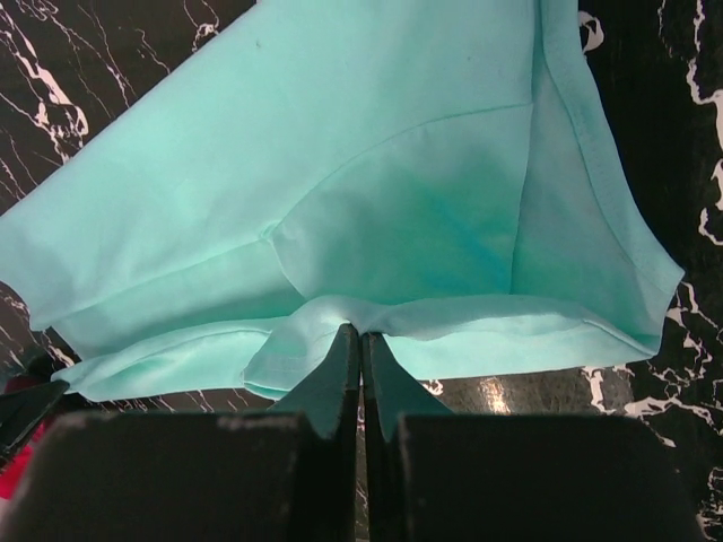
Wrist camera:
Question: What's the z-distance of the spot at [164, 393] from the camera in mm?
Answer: Around 463 mm.

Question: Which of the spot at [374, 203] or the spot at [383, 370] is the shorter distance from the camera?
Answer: The spot at [383, 370].

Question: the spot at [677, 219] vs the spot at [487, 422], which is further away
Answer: The spot at [677, 219].

